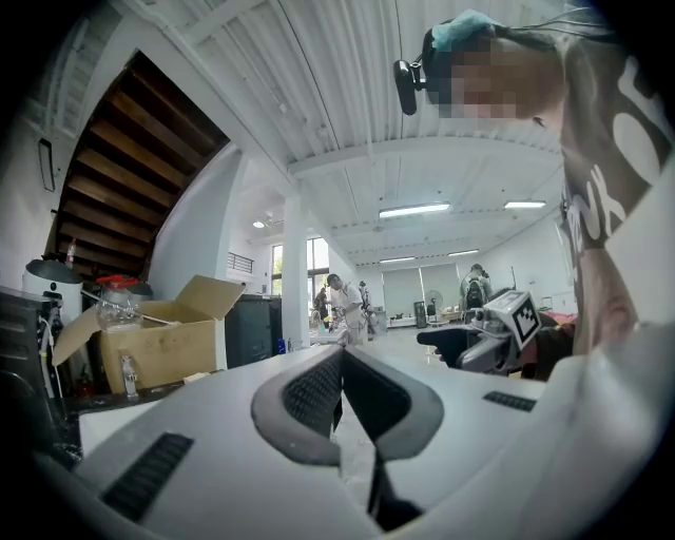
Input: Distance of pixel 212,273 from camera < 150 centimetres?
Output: yes
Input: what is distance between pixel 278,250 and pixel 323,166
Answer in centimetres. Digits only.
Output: 333
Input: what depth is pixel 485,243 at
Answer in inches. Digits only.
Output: 142
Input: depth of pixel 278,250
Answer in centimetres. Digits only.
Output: 452
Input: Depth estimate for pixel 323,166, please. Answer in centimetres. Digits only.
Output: 167
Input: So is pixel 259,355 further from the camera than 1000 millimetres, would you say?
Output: yes
